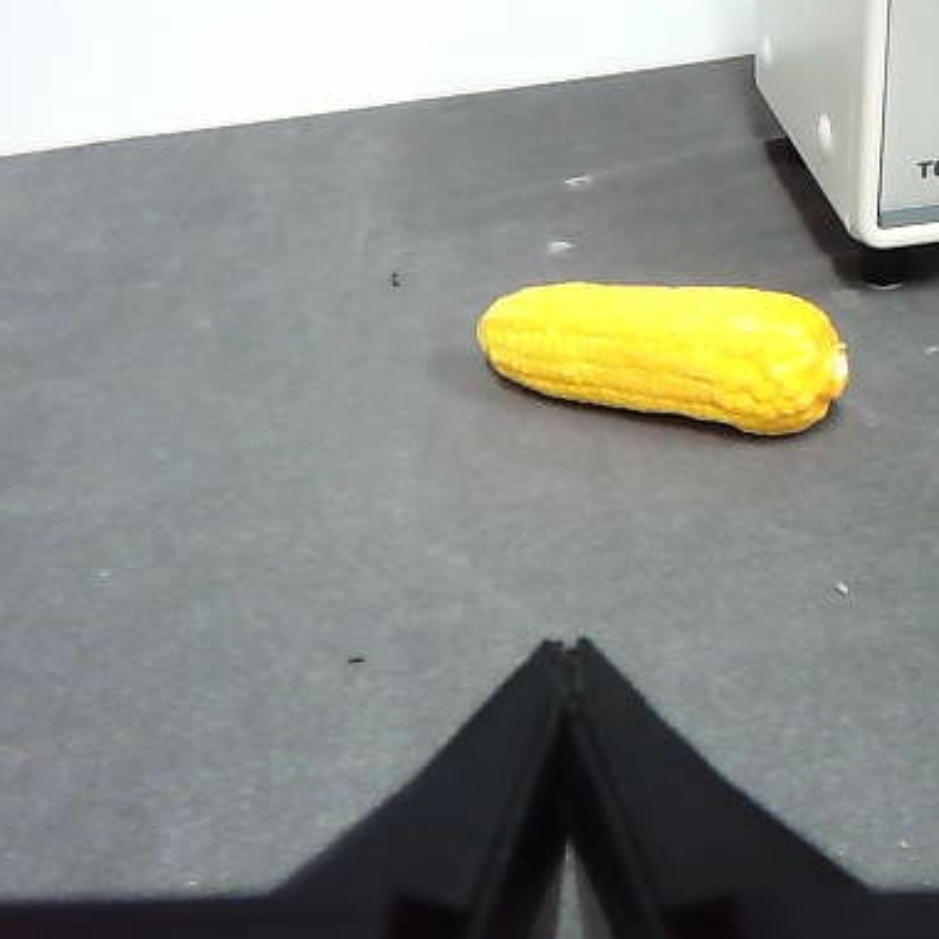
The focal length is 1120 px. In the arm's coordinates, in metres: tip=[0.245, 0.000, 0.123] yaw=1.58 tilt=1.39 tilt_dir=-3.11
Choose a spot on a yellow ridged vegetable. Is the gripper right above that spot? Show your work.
Yellow ridged vegetable: at (752, 362)
Where the gripper would land: below the image
Error right in the image ≈ 0.051 m
Error up in the image ≈ 0.224 m
Image right, in the arm's axes = (cos(yaw), sin(yaw)) = (cos(1.58), sin(1.58)) = (-0.009, 1.000)
Image up, in the arm's axes = (-sin(yaw), cos(yaw)) = (-1.000, -0.009)
Move = error right × image right + error up × image up = 0.051 × (-0.009, 1.000) + 0.224 × (-1.000, -0.009) = (-0.224, 0.049) m
Target = tip + move = (0.245, 0.000) + (-0.224, 0.049) = (0.021, 0.049) m
Distance to move = √((-0.224)² + 0.049²) = 0.229 m
Lined up (within 0.02 m)? 0.229 ≥ 0.02, so no
